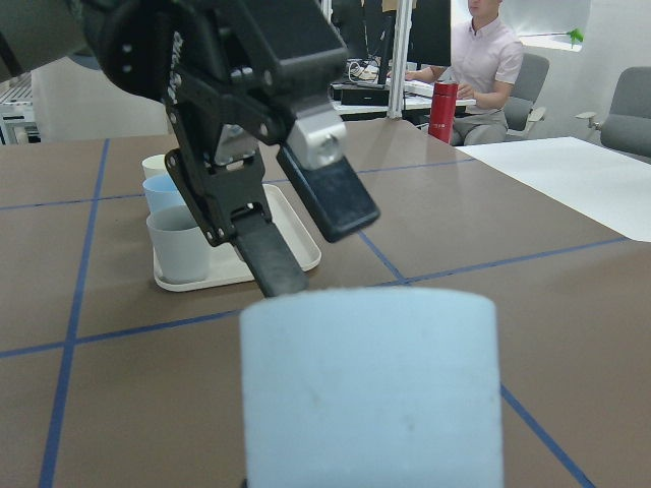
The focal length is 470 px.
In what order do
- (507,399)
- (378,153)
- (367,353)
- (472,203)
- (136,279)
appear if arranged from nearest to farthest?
(367,353)
(507,399)
(136,279)
(472,203)
(378,153)

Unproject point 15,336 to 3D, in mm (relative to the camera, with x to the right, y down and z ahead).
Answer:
(-337, 102, 508)

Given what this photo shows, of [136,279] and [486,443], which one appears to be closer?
[486,443]

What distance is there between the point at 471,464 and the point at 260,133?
14.8 cm

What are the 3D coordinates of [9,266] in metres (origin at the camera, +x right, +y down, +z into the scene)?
(-0.426, 0.033, 0.630)

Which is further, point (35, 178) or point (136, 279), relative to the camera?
point (35, 178)

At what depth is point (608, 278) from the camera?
63.6cm

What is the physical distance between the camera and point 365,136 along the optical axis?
122.2 centimetres

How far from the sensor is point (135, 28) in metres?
0.220

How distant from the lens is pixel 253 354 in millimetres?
117

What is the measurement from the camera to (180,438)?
39.7 centimetres

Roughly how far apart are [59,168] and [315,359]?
3.417 ft

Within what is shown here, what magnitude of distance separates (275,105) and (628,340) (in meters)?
0.512

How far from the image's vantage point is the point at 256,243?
0.291 meters

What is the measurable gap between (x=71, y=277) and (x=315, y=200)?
531 mm

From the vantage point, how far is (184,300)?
573 mm

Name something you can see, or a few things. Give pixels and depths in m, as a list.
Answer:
- pale blue cup (370, 385): 0.097 m

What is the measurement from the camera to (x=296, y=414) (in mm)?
104
